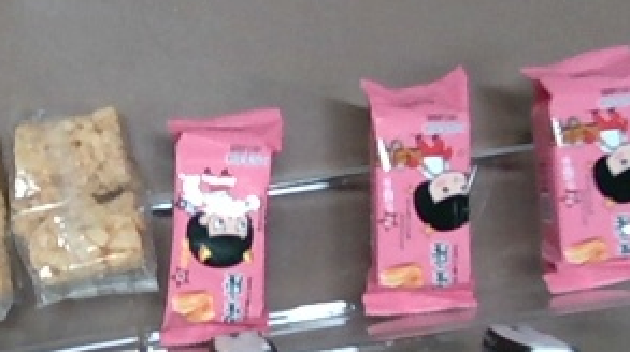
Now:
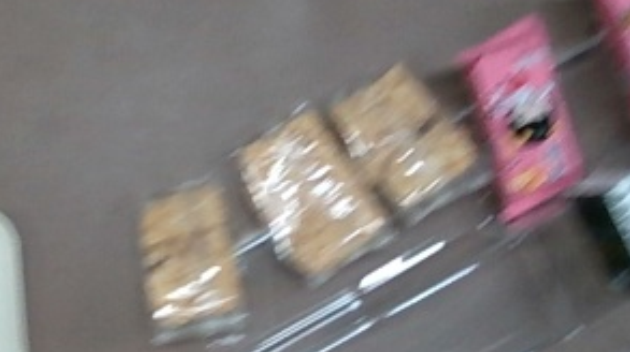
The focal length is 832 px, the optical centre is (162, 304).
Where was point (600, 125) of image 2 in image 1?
[344, 273]
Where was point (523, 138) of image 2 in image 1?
[201, 253]
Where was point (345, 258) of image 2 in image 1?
out of view
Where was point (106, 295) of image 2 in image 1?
out of view
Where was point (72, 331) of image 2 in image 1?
out of view
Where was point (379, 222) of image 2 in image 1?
out of view
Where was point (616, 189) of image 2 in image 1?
out of view
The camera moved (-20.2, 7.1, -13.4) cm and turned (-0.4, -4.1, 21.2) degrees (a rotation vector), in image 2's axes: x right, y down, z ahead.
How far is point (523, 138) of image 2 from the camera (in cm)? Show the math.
Match in image 1: (201, 253)
Lens distortion: small
Corrected for the turn = (201, 253) rotated by (0.4, 4.1, -21.2) degrees = (237, 225)
Shift in x = 237 - 523 = -286 px
Pixels from centre = 237 - 162 = 75 px
Depth = (focal length × move right - pixels from centre × move ahead) / shift = (832 × (-20.2) - 75 × (-13.4)) / (-286) = (-16806.4 - (-1005)) / (-286) = -15801.4 / (-286) = 55.2 cm
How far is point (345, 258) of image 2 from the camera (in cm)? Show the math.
Match in image 1: out of view, so can't triangulate
Depth by eye ≈ 57.4 cm
